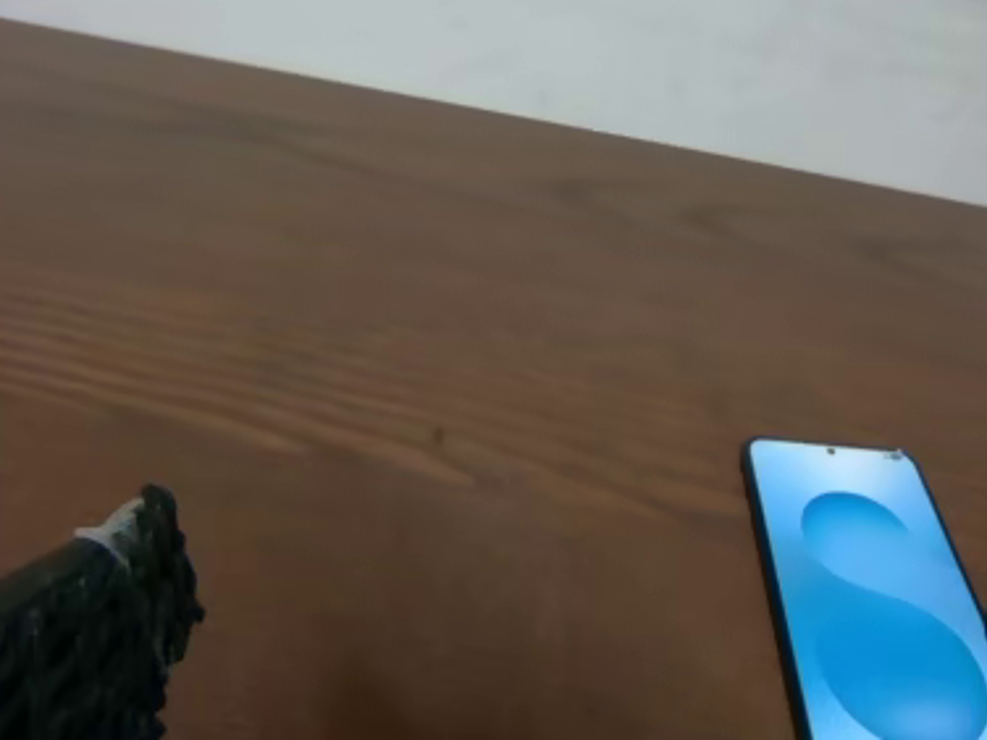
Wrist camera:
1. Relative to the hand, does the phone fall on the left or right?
right
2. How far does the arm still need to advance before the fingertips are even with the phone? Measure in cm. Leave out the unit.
12.8
